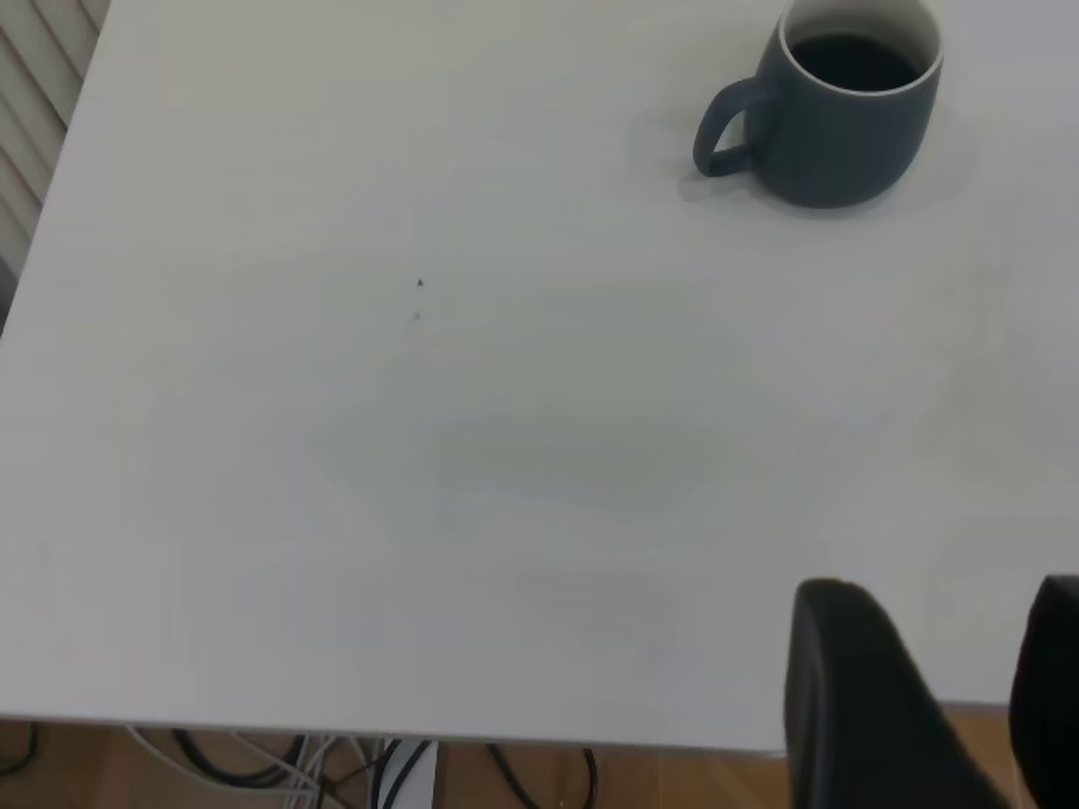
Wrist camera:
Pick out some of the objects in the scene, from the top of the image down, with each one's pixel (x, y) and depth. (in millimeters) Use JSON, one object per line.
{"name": "dark gray mug", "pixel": [840, 100], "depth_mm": 491}
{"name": "black cable", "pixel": [272, 776], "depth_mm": 1376}

